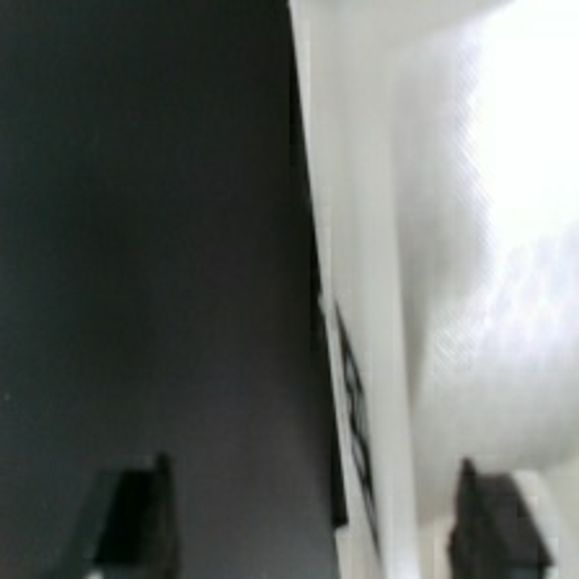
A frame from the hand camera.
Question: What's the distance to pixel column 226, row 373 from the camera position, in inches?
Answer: Estimated at 3.9 inches.

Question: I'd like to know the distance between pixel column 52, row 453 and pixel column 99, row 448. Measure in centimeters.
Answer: 1.1 centimeters or so.

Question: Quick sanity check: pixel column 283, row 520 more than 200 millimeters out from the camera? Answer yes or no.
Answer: No.

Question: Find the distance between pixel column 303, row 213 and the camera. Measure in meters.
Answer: 0.095 meters or so.

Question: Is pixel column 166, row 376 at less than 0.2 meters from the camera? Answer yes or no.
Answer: Yes.

